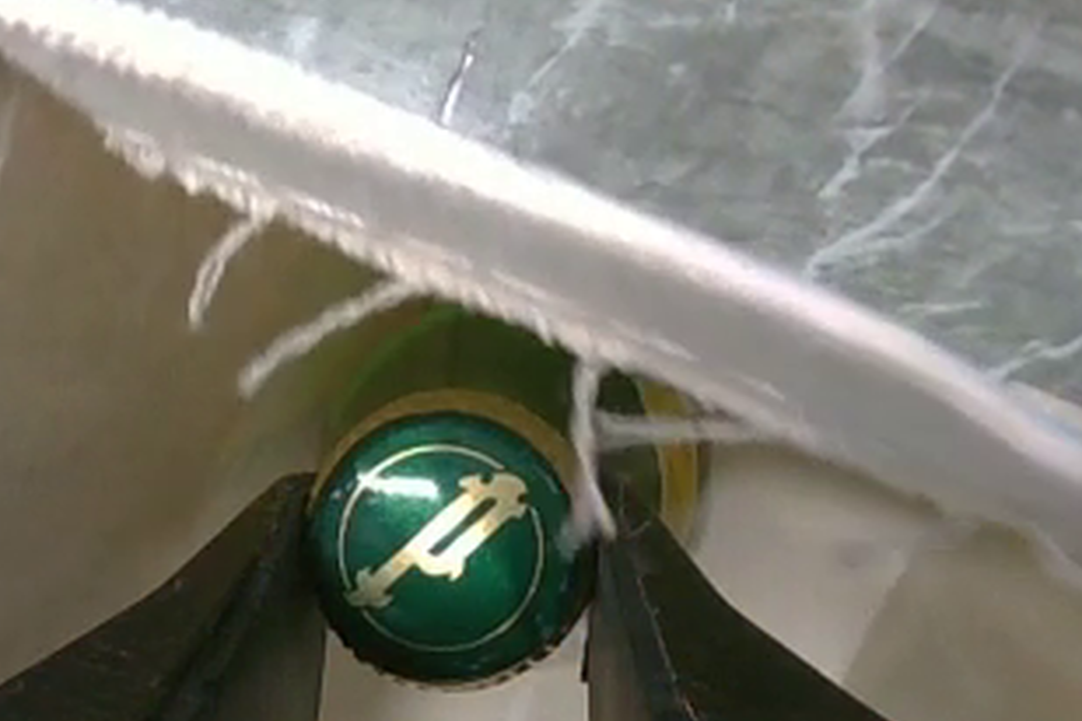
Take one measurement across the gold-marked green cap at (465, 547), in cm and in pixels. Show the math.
Real span ≈ 2.4 cm
Edges: (309, 547), (569, 547)
Apparent span = 569 - 309 = 260 px
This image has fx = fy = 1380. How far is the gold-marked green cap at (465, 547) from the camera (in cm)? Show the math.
Depth = focal length * real span / apparent span = 1380 * 2.4 / 260 = 12.7 cm
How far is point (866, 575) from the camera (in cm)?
31.4
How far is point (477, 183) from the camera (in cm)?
6.8
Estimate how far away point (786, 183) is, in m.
0.319
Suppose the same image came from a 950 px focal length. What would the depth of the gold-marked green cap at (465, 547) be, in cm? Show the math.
Depth = focal length * real span / apparent span = 950 * 2.4 / 260 = 8.8 cm
